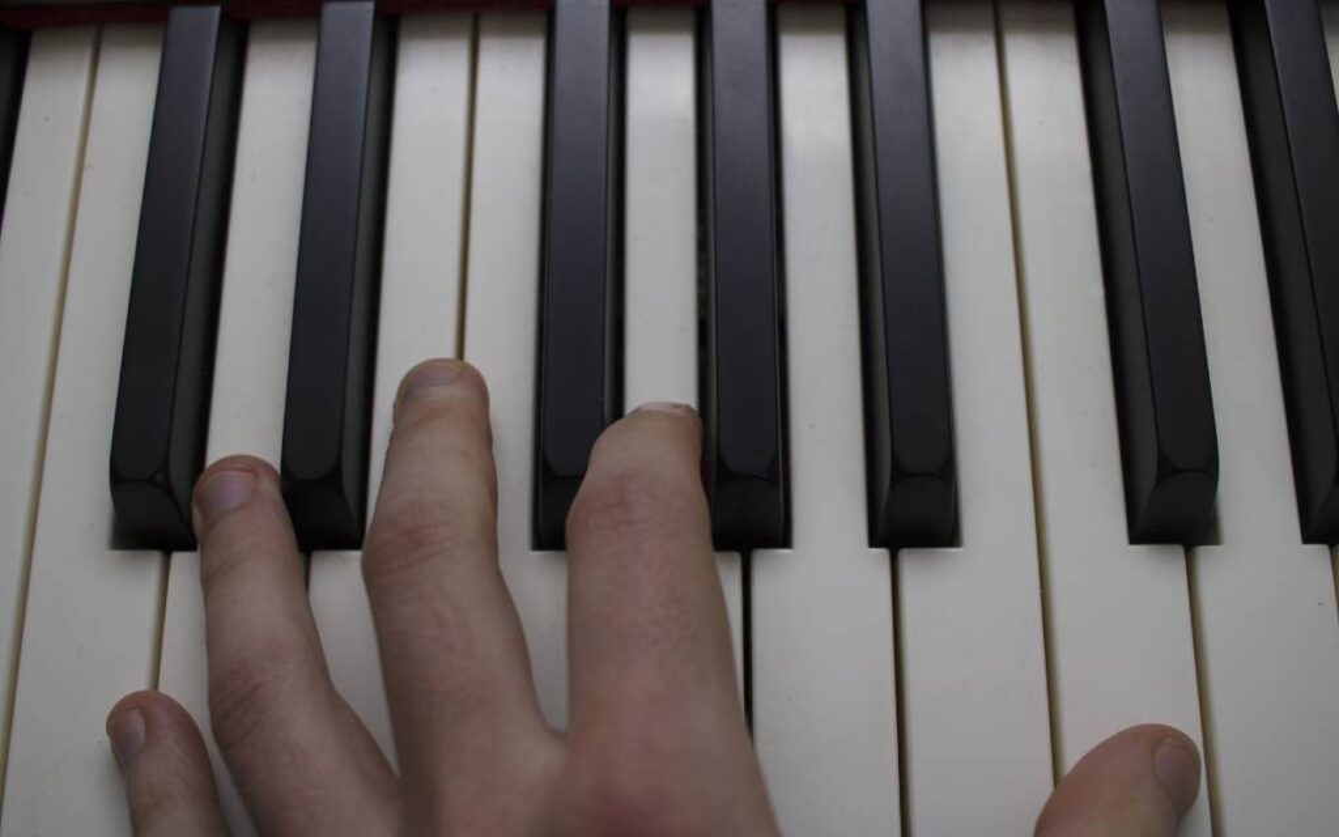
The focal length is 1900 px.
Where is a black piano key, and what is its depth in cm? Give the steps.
Pixel: (175, 283)
Opposite edges: (148, 544), (208, 9)
Size in the image = √((208 − 148)² + (544 − 9)²) = 538 px
Physical size ≈ 9.3 cm
Distance = focal length × physical size / size in the image = 1900 × 9.3 / 538 = 32.8 cm
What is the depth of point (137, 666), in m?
0.318
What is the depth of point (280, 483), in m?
0.321
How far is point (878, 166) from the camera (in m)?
0.326
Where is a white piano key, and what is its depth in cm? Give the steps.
Pixel: (832, 548)
Opposite edges: (812, 12), (832, 829)
Size in the image = √((832 − 812)² + (829 − 12)²) = 817 px
Physical size ≈ 13.5 cm
Distance = focal length × physical size / size in the image = 1900 × 13.5 / 817 = 31.4 cm
